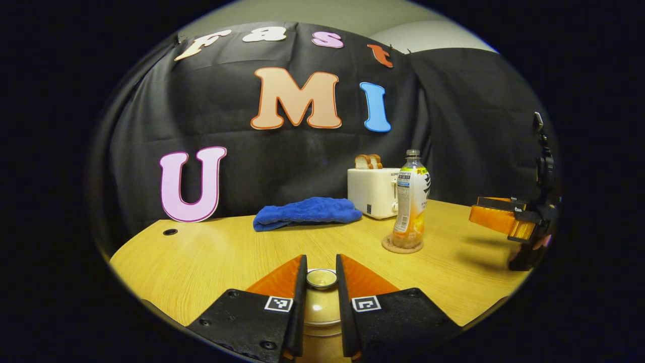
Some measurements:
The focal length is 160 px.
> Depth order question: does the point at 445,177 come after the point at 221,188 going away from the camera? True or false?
True
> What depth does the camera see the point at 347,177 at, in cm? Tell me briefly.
That's 76.3 centimeters.
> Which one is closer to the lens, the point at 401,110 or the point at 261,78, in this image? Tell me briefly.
Closer: the point at 261,78
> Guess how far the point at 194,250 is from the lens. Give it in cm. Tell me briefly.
25.1 centimeters, roughly.
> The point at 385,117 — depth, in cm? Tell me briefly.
I'd say 81.5 centimeters.
